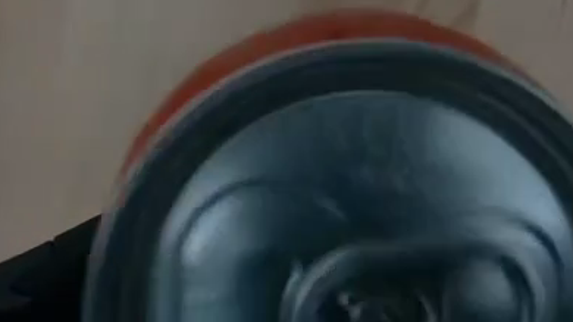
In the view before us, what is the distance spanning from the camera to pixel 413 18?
16.0 cm

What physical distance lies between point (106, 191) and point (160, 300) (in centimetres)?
11.3

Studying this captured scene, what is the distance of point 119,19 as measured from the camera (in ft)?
0.54

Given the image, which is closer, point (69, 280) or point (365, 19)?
point (69, 280)

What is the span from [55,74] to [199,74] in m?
0.05

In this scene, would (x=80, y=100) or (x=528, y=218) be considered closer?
(x=528, y=218)

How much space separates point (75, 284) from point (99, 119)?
11.2 cm

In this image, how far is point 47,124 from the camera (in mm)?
171

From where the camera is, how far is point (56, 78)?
16.8 centimetres

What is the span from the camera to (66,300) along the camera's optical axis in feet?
0.22

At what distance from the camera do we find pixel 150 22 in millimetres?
164

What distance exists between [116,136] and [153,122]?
0.01 m

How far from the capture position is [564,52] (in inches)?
6.29

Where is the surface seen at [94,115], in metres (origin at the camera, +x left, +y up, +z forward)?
(0.067, 0.016, 0.170)

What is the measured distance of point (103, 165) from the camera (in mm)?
172

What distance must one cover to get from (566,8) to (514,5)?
0.061 feet

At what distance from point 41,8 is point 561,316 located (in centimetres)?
17.5

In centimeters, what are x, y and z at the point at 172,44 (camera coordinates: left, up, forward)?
(3.9, 4.0, 16.5)

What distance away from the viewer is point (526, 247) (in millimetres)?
68

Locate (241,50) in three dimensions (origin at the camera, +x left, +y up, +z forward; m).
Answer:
(0.015, 0.038, 0.164)

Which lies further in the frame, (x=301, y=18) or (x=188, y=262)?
(x=301, y=18)
